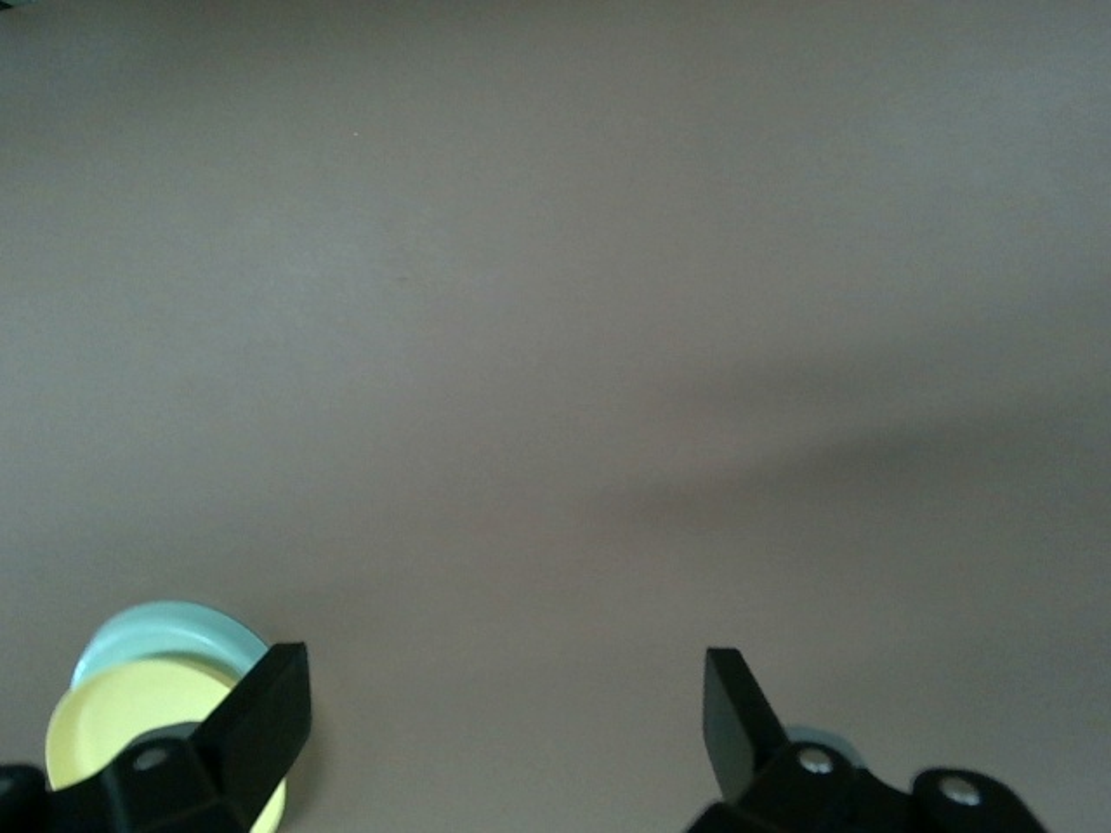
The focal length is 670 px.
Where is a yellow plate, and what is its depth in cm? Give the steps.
Location: (144, 695)
Opposite edges: (46, 749), (207, 668)
Apparent size = √((207 - 46)² + (749 - 668)²) = 180 px
Actual size ≈ 13.5 cm
Distance = focal length · actual size / apparent size = 670 · 13.5 / 180 = 50.2 cm
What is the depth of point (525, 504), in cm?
49.1
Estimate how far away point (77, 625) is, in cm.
53.7
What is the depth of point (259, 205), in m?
0.470
